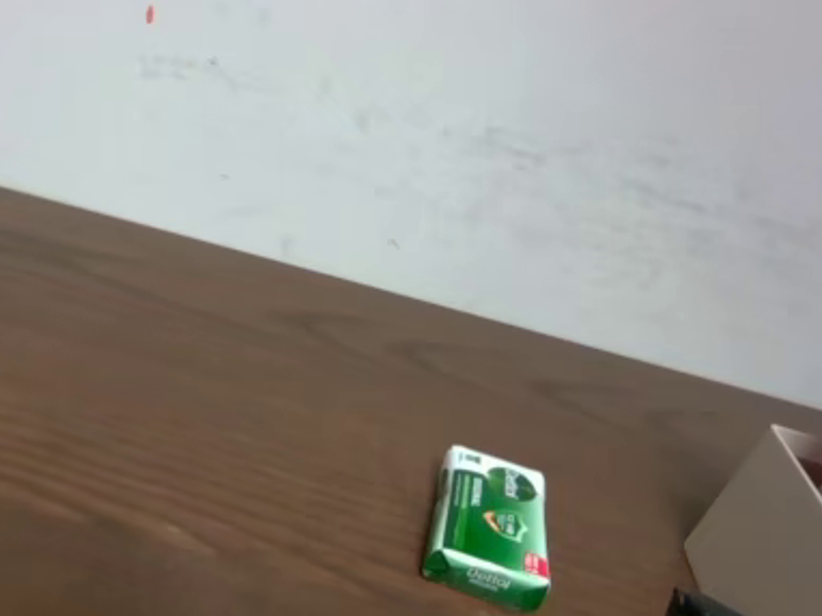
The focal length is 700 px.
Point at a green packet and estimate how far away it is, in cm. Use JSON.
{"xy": [485, 550], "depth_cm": 33.1}
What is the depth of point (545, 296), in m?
0.61
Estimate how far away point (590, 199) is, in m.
0.56
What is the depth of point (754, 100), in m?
0.51
